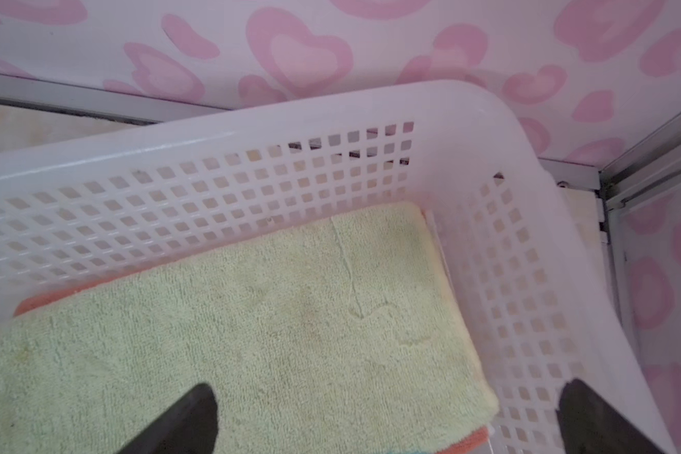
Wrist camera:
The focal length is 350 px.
The fingertips would draw even with the coral towel located at (54,298) after a forward move of 9.3 cm.
The TCP must translate sideways to align with the pale yellow-green towel located at (215,339), by 9.0 cm left.
The approach depth from the fingertips to the pale yellow-green towel located at (215,339) is about 7.6 cm.
For alignment with the coral towel located at (54,298), the direction of travel is left.
